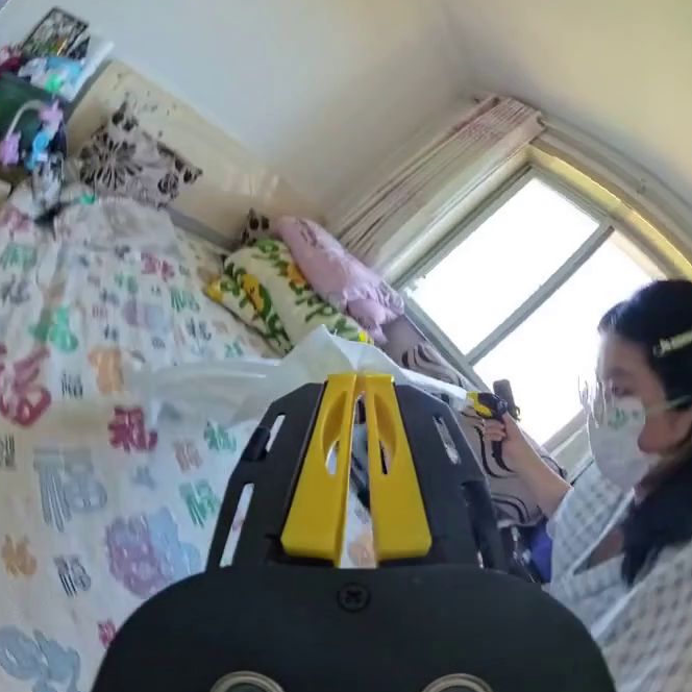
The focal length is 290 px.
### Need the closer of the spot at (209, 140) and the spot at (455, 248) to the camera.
spot at (209, 140)

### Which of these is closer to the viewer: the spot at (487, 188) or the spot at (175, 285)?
spot at (175, 285)

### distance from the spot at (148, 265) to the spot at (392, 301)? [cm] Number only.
108

